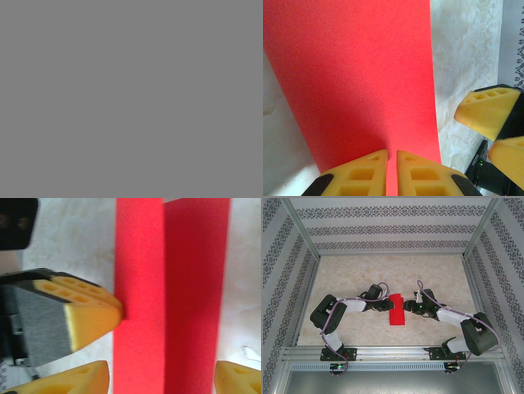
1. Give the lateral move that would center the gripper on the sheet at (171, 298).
0.3 inches to the right
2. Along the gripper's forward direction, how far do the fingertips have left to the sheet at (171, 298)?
3.1 inches
